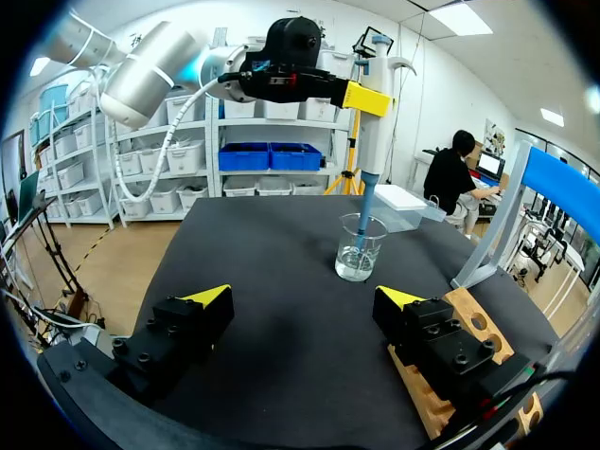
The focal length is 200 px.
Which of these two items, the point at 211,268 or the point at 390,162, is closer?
the point at 211,268

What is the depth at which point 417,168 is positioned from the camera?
214.3 centimetres

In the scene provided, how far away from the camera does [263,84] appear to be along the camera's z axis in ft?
0.586

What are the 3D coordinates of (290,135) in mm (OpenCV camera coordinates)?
(-110, -950, 1988)

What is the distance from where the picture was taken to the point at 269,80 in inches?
6.70

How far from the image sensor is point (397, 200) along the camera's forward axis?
1.289 ft

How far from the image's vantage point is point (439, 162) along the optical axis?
1303mm

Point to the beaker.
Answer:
(360, 247)

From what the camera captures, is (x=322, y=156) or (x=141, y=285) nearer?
(x=141, y=285)

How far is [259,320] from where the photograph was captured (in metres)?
0.211

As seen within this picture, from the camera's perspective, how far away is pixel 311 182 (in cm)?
213.1

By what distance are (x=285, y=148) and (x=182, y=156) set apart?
3.391 ft

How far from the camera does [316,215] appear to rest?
44.8 centimetres

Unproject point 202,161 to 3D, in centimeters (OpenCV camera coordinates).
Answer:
(-85.4, -54.3, 152.4)

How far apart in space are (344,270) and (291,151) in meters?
1.781

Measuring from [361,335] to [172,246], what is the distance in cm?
33.1

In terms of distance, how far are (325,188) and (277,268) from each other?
6.314 ft

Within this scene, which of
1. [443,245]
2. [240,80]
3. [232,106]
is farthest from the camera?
[232,106]
